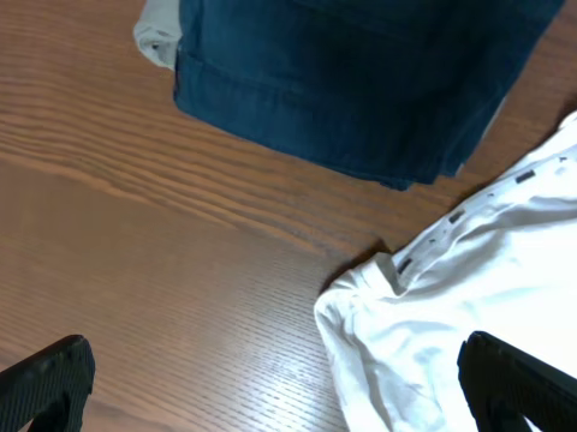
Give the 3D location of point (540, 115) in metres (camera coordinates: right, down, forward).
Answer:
(0.189, -0.075, 0.296)

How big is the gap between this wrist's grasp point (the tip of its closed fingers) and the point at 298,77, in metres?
0.209

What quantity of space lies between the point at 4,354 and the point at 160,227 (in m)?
0.210

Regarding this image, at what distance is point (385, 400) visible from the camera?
31.2 cm

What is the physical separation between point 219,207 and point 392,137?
6.16 inches

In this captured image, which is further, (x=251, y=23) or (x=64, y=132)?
(x=64, y=132)

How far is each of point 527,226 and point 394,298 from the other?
10.8 cm

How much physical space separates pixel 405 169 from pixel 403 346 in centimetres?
14.4

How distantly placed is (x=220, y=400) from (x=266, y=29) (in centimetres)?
29.9

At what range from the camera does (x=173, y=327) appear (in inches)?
13.51

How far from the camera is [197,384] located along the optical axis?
340mm

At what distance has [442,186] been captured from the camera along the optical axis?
1.010 feet

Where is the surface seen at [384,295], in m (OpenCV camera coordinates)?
(0.071, 0.060, 0.294)

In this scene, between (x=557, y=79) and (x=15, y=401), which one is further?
(x=557, y=79)

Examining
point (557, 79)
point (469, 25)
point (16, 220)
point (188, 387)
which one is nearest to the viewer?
point (469, 25)

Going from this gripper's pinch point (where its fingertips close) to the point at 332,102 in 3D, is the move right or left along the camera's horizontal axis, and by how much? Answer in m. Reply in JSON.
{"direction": "right", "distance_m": 0.033}

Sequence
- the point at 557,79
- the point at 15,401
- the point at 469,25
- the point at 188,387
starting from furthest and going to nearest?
the point at 188,387 → the point at 557,79 → the point at 469,25 → the point at 15,401

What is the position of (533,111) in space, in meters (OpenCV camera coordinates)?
(0.184, -0.079, 0.297)

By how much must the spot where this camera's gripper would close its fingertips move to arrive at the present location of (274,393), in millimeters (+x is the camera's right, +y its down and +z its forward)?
(-8, 116, 234)

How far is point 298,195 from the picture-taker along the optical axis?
1.068ft

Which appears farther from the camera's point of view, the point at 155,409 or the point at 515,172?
the point at 155,409

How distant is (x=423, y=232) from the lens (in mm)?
309

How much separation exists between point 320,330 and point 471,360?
0.736 feet

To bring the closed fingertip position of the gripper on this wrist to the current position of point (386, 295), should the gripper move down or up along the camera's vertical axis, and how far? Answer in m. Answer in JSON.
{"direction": "down", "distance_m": 0.026}

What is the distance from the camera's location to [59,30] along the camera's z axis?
36.1 cm

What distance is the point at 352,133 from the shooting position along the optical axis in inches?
10.27

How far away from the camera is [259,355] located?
1.087ft
